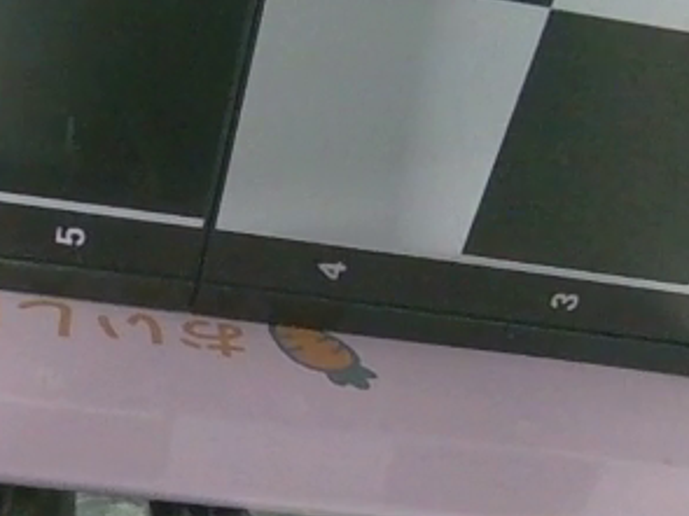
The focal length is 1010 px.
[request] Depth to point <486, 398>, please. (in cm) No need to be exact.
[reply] about 13 centimeters
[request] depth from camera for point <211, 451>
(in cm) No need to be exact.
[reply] about 11 centimeters
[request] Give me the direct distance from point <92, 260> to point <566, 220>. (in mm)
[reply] about 59 millimeters
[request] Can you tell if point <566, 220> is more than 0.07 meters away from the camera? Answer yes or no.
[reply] yes
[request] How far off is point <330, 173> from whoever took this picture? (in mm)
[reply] about 124 millimeters
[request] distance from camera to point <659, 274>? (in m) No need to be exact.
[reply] about 0.14 meters
